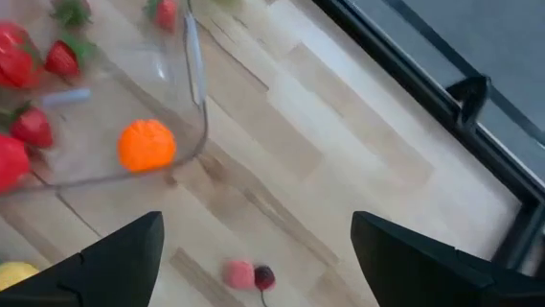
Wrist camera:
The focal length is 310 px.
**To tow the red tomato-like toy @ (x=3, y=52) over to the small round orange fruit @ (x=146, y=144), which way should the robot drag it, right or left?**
Right

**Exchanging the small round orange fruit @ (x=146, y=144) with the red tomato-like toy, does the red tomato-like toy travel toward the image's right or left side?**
Right

